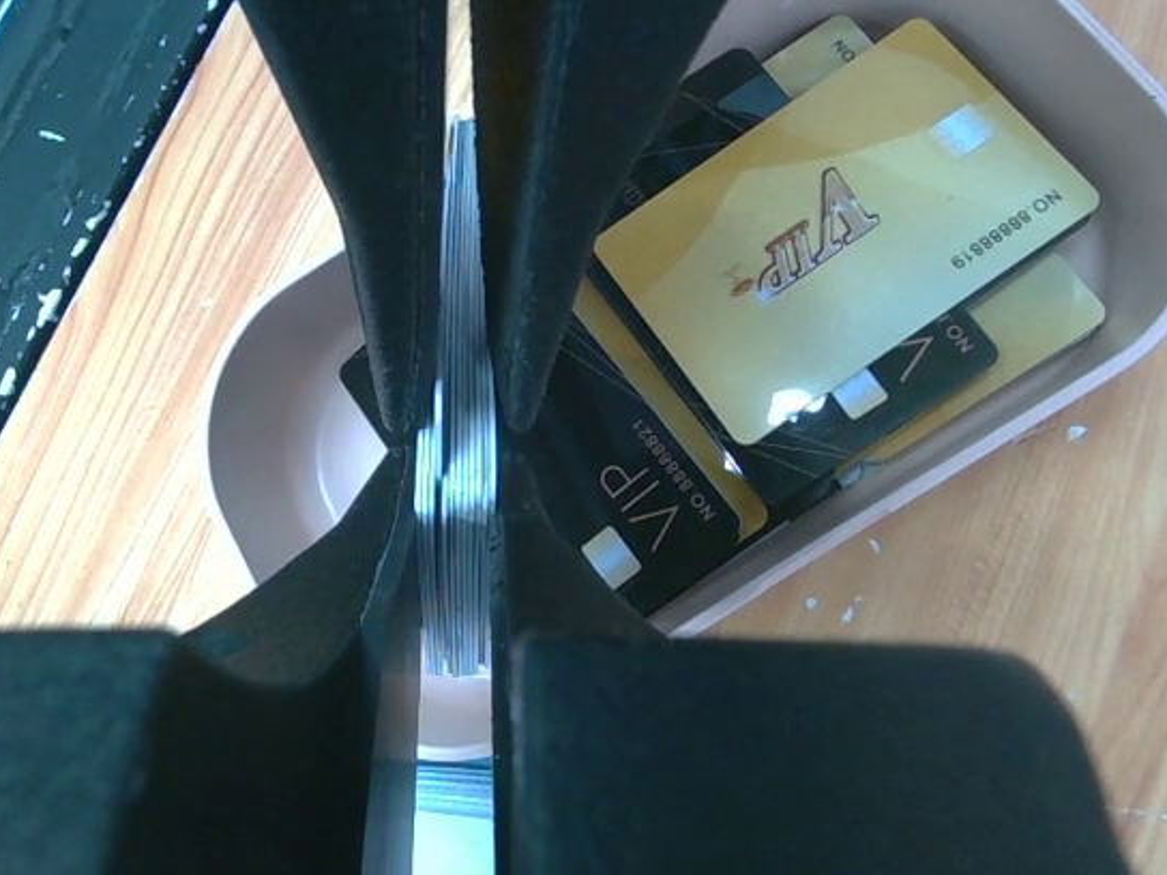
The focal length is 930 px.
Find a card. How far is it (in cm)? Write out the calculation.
Pixel: (880, 200)
Edge pixels: (659, 355), (1012, 107)
Size in the image = √((1012 - 659)² + (355 - 107)²) = 431 px
Physical size ≈ 8.7 cm
Depth = focal length × physical size / size in the image = 930 × 8.7 / 431 = 18.8 cm
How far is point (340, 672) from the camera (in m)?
0.069
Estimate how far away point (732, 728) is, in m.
0.031
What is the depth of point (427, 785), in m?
0.192
